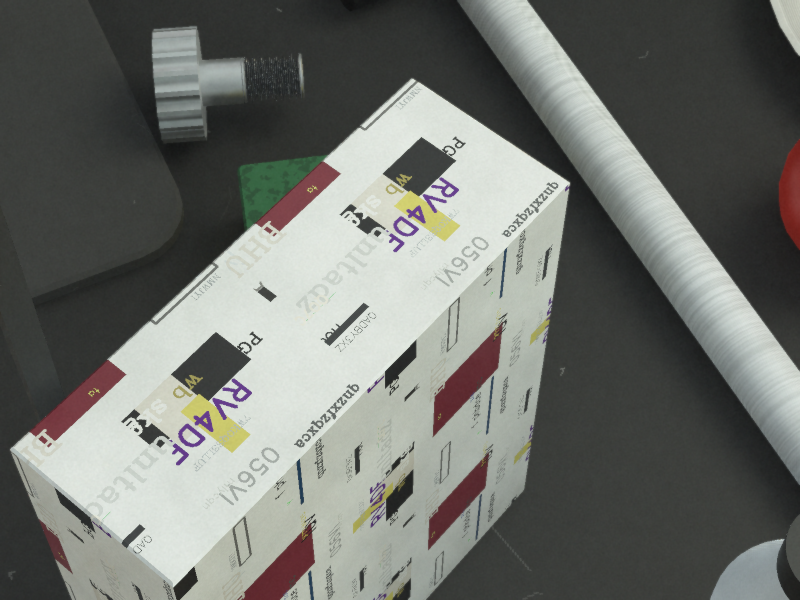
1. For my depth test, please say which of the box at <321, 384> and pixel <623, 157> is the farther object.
Pixel <623, 157>.
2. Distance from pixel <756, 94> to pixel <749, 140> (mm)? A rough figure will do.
26 mm.
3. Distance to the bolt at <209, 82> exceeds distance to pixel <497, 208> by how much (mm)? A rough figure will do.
240 mm.
